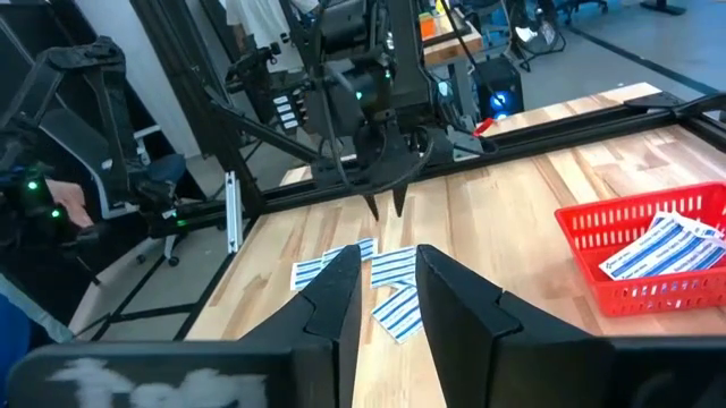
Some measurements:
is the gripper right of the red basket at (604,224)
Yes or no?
No
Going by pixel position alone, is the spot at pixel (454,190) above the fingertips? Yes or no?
Yes.
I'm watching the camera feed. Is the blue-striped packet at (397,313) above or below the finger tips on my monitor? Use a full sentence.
The blue-striped packet at (397,313) appears below the finger tips in the picture.
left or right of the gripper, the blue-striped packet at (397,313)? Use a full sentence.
With the gripper as reference, the blue-striped packet at (397,313) sits to the right.
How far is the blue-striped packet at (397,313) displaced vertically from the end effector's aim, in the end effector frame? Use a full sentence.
In the end effector frame, the vertical misalignment between the approach axis and the blue-striped packet at (397,313) is 21.3 centimeters down.
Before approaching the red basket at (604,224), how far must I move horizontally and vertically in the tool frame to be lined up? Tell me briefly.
Shift 24.9 centimeters right and 10.5 centimeters down.
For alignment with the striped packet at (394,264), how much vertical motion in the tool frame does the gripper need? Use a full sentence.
Viewed through the wrist-mounted camera, the striped packet at (394,264) is displaced vertically from the gripper's boresight by 19.8 centimeters down.
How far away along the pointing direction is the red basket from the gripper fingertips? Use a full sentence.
The fingertips would draw even with the red basket after a forward move of 26.1 centimeters.
